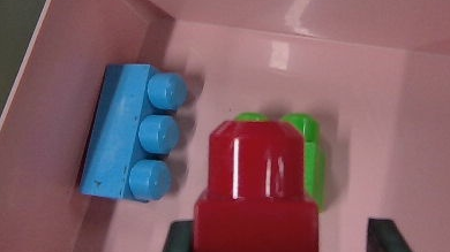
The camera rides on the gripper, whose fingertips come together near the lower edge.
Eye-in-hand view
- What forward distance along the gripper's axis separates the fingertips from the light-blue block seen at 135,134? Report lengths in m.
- 0.211 meters more.
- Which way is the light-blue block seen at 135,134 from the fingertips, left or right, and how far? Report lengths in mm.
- Close to 86 millimeters to the left.
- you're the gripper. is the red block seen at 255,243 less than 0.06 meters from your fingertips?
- Yes.
